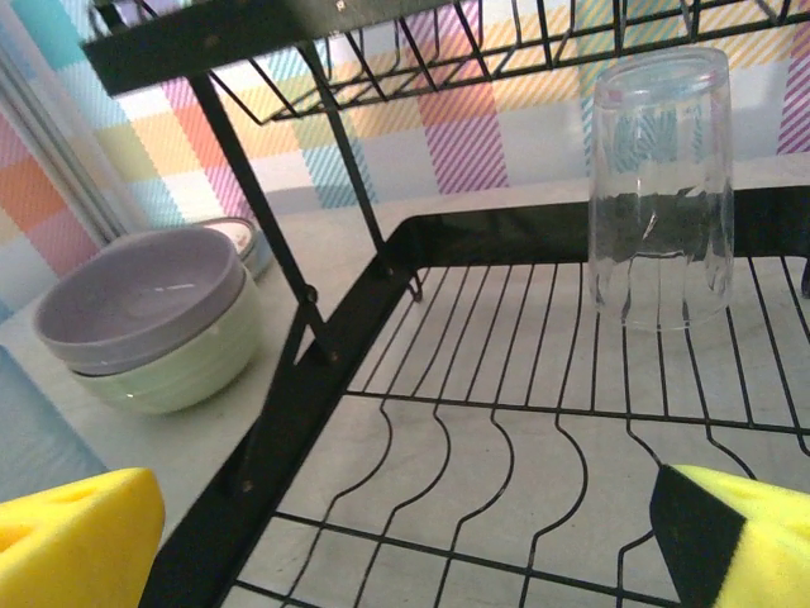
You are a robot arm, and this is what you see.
Along the viewing direction, how far away is the pale green bowl at pixel (190, 361)? Tell me briefly.
Answer: Looks like 35.2 cm.
Left or right of the gripper: the pale green bowl at pixel (190, 361)? Answer in a sentence.
Answer: For the pale green bowl at pixel (190, 361), it's left.
